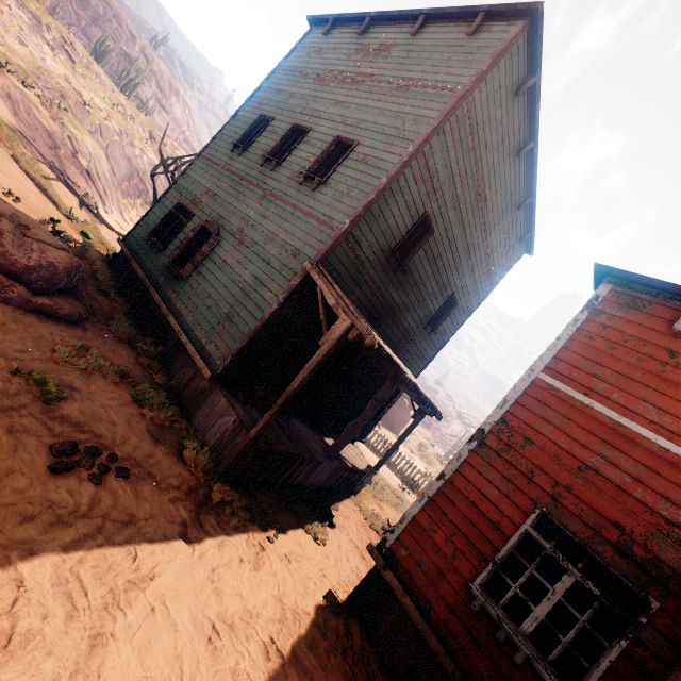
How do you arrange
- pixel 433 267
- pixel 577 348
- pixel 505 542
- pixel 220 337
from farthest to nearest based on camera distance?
1. pixel 433 267
2. pixel 220 337
3. pixel 577 348
4. pixel 505 542

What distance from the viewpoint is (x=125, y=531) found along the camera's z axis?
379 cm

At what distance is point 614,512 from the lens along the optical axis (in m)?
4.39

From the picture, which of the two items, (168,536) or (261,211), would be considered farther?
(261,211)

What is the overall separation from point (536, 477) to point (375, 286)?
5.48m

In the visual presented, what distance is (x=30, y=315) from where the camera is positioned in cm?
613

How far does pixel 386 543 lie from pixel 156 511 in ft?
11.8

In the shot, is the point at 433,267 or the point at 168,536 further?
the point at 433,267

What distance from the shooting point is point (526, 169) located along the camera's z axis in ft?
34.0

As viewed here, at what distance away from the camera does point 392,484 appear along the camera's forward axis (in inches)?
595

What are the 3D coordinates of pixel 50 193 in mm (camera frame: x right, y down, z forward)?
(-11057, -5620, 12984)

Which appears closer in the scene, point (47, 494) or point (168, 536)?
point (47, 494)

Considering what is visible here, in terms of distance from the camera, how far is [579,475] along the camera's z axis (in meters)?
4.79

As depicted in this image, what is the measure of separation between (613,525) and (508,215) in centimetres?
964

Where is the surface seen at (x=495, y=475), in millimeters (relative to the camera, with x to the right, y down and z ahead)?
(2428, 2111, 5340)

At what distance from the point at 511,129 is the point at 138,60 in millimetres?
43749

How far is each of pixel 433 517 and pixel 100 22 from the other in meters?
71.5

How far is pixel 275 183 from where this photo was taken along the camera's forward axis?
901 cm

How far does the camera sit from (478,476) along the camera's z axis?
17.9 ft

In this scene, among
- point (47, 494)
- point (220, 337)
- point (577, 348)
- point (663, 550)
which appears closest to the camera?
point (47, 494)

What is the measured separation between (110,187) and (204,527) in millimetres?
25495

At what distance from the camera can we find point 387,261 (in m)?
8.52

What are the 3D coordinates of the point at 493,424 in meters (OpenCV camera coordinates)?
(2.55, 1.40, 5.69)
